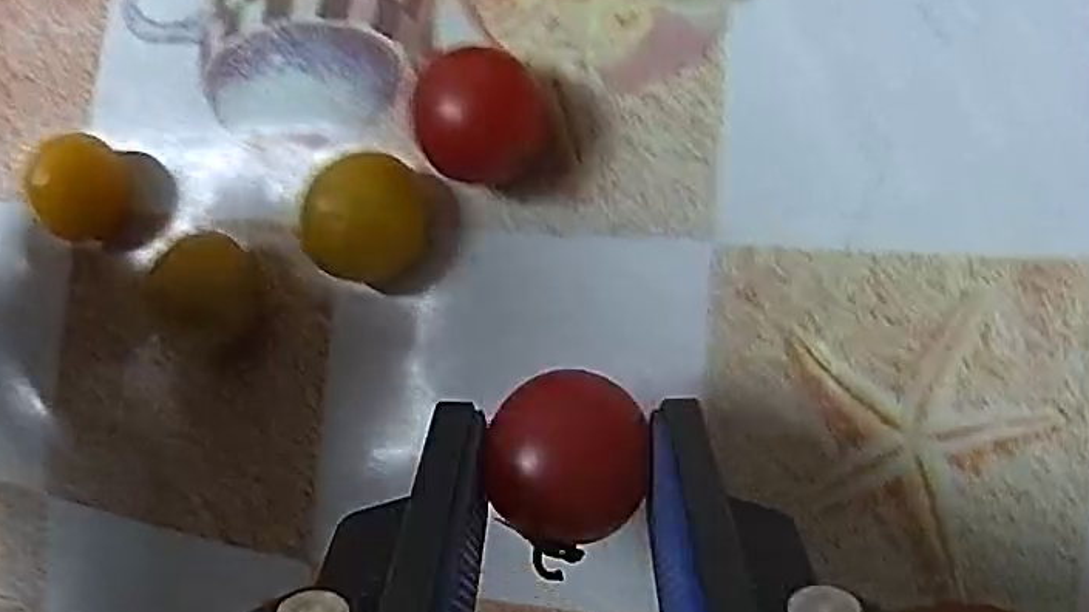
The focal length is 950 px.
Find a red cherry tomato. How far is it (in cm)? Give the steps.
Position in the image: (476, 98)
Edges: (413, 116), (550, 116)
Span in the image = 550 - 413 = 137 px
True span ≈ 2.2 cm
Depth = focal length · true span / span in the image = 950 · 2.2 / 137 = 15.3 cm
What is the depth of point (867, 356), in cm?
14.4
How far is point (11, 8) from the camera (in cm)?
20.0
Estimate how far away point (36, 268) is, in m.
0.185
